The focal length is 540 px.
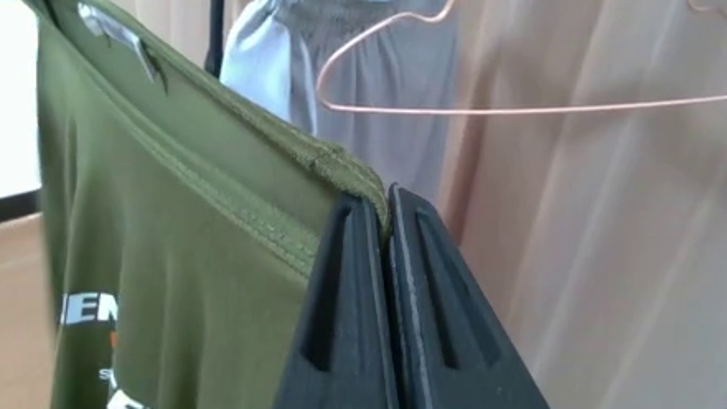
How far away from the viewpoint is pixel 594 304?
724 mm

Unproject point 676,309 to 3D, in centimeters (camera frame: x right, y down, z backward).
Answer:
(38.7, 13.0, -66.8)

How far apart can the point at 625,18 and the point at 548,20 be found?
8.3 cm

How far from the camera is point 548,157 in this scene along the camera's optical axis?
0.697 metres

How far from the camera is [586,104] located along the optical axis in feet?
2.147

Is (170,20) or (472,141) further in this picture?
(170,20)

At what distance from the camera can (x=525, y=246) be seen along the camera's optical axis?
0.753 m

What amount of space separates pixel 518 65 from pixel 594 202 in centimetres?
19.6

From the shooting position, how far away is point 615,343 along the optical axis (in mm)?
722

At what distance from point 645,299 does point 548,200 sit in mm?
173

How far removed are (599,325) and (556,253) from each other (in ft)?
0.374

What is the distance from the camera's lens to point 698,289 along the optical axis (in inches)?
25.57

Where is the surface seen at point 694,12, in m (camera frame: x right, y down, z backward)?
(0.340, -0.197, -0.567)

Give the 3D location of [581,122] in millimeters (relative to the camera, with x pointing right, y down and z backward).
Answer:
(264, -99, -663)

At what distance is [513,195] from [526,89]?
14.2 cm

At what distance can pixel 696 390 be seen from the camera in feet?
2.240

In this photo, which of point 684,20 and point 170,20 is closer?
point 684,20

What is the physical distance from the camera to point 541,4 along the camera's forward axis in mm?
640

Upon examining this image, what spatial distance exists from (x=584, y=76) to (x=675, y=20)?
104mm

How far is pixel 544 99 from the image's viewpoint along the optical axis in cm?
67.7
